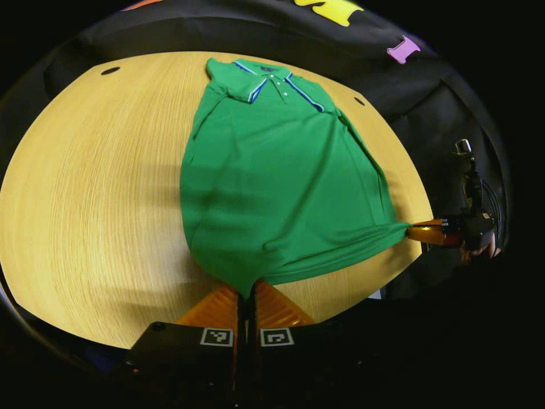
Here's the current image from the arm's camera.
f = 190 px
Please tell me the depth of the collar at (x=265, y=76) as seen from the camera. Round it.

The collar at (x=265, y=76) sits about 32 centimeters away.

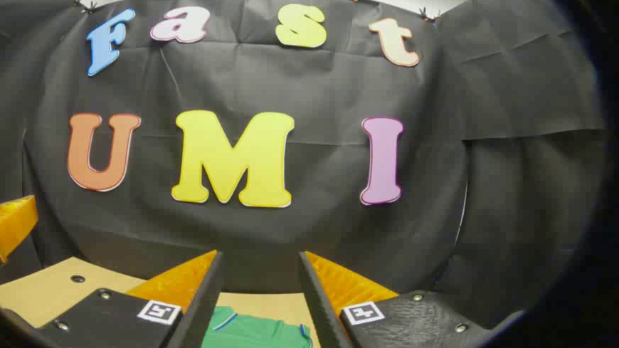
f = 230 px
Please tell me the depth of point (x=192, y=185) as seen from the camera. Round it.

Point (x=192, y=185) sits about 58 centimeters away.

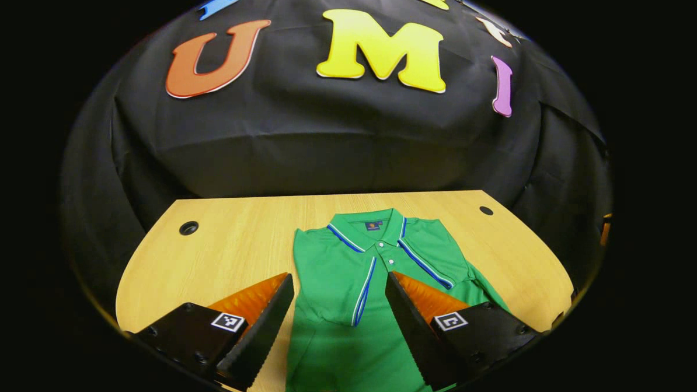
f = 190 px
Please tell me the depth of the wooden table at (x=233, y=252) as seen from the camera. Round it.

The wooden table at (x=233, y=252) sits about 27 centimeters away.

